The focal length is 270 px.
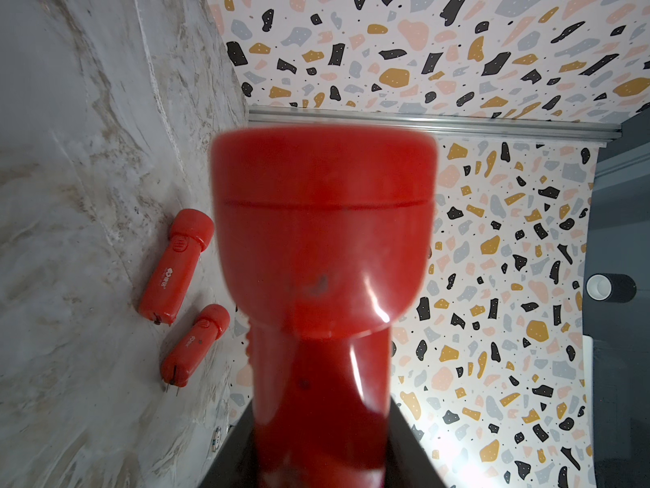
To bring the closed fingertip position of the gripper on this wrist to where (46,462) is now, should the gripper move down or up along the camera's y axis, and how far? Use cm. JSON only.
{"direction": "down", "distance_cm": 8.2}

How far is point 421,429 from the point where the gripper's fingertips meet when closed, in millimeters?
767

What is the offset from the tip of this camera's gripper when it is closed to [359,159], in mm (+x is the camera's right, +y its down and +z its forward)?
(9, -68, -42)

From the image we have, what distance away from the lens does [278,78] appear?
0.593m

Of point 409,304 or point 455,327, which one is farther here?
point 455,327

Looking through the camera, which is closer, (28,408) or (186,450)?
(28,408)

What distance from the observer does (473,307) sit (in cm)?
73.6

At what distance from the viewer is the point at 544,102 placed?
0.662 meters

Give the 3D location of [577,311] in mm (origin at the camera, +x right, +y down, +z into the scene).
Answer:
(700, 176, 770)

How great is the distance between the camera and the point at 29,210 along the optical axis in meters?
0.158

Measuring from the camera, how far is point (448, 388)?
713 millimetres

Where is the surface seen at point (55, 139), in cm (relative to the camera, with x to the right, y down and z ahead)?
(-17.4, -6.3, 17.3)

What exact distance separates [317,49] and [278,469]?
1.965ft

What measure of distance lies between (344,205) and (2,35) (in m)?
0.220

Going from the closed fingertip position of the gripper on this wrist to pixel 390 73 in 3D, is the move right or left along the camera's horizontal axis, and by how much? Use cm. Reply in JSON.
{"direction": "right", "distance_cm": 13.6}

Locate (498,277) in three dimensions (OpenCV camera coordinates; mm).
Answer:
(469, 88, 749)

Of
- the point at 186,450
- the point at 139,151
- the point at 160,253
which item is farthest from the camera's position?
the point at 186,450

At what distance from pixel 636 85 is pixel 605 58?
0.490 ft

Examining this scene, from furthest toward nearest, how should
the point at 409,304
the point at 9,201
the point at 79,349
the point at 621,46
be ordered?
1. the point at 621,46
2. the point at 79,349
3. the point at 9,201
4. the point at 409,304

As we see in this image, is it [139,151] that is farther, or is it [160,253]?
[160,253]

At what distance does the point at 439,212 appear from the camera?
0.742 meters

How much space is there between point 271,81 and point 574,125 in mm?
780

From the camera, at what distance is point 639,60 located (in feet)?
1.802

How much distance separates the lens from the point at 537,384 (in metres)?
0.738

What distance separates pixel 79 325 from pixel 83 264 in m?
0.042

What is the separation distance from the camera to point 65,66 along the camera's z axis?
0.180 m

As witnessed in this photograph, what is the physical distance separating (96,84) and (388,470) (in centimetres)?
28.7
